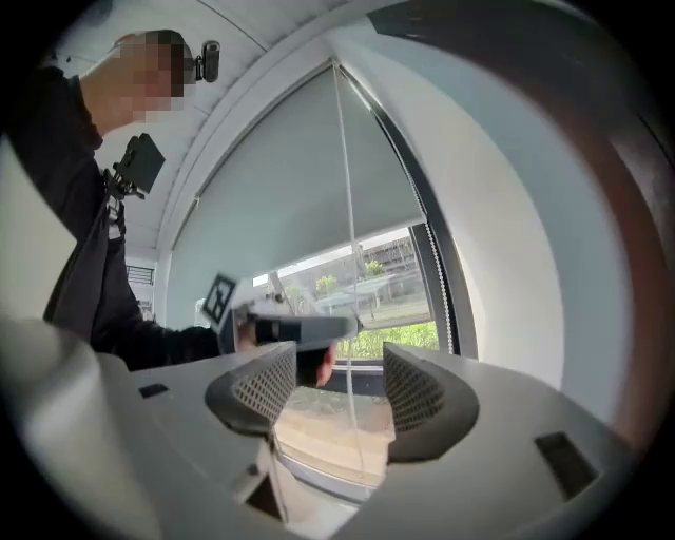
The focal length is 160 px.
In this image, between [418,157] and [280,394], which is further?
[418,157]

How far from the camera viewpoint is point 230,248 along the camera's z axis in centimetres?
75.0

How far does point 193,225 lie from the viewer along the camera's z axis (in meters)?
1.284

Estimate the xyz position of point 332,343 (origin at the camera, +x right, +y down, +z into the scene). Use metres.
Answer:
(-0.005, 0.073, 0.142)

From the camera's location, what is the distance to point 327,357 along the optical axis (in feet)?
0.583

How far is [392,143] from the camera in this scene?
0.370m

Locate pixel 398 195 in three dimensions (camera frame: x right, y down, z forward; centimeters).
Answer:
(15.0, -17.7, 36.4)

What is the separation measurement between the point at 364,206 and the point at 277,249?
337mm

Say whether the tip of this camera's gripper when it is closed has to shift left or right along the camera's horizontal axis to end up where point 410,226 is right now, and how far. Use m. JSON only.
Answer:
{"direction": "right", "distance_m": 0.177}

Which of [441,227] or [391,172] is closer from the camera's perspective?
[441,227]

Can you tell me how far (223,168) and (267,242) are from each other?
1.089 m

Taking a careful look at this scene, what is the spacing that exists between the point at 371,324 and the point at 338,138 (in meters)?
0.772

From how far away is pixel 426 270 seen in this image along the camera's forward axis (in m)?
0.321

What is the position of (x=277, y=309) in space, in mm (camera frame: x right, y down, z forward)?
(-83, 60, 208)

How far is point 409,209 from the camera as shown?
34.8 cm

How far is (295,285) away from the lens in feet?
2.910

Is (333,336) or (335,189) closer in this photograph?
(333,336)

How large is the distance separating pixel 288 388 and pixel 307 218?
1.557ft

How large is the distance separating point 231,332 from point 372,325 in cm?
66.0

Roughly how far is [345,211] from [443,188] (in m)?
0.259

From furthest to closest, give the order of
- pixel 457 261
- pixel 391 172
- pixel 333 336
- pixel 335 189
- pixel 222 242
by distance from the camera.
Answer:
pixel 222 242 → pixel 335 189 → pixel 391 172 → pixel 457 261 → pixel 333 336

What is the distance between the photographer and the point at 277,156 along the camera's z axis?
0.633 metres

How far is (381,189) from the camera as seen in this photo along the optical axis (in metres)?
0.386

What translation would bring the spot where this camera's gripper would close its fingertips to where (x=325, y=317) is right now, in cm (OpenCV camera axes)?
(-0.5, -0.5, 3.8)

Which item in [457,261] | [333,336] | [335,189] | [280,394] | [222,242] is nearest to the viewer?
[280,394]

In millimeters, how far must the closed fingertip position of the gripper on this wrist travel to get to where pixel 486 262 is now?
199

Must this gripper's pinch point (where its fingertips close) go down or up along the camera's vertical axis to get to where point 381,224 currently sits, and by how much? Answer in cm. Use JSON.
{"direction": "up", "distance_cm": 15.8}
